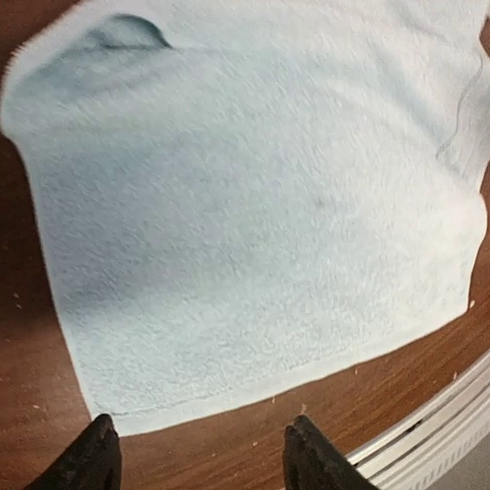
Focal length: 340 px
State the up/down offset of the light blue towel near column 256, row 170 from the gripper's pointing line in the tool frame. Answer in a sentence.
Move 0.054 m up.
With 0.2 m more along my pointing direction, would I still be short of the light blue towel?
Nope
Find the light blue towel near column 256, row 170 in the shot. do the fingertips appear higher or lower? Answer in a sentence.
In the shot, the fingertips appear lower than the light blue towel near column 256, row 170.
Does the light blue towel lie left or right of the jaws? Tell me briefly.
Right, that's it.
